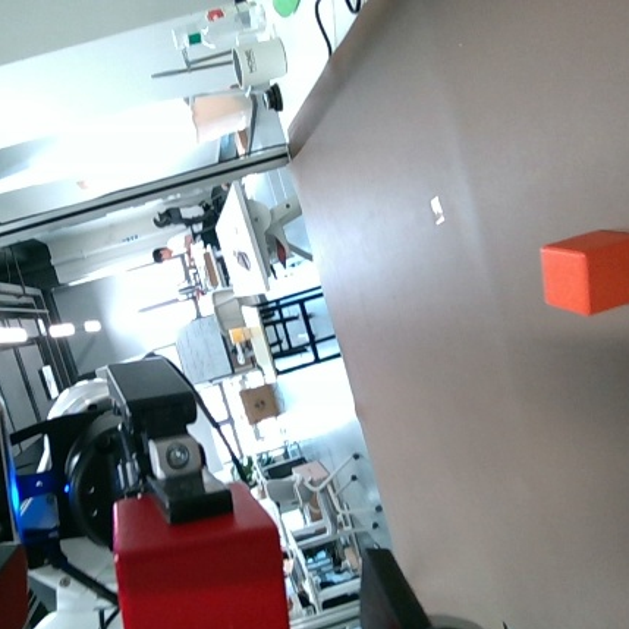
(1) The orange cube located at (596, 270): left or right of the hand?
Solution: Right, as far as I can tell.
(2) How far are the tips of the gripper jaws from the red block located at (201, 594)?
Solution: approx 0.9cm
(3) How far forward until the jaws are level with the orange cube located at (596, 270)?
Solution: That'd be 25.1cm.
